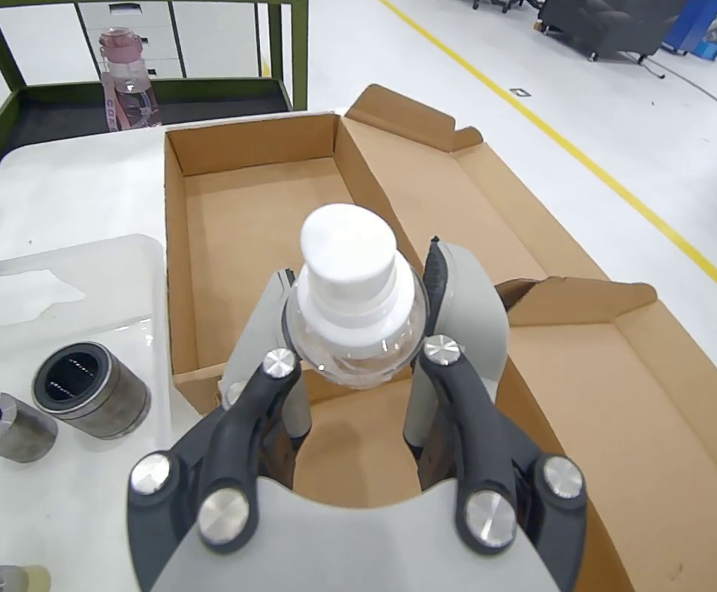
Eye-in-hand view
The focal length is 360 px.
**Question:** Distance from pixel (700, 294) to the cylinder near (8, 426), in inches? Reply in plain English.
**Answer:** That's roughly 73.5 inches.

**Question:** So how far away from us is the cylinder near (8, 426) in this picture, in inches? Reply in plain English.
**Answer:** Depth: 9.4 inches.

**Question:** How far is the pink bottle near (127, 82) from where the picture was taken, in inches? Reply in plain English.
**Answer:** About 28.7 inches.

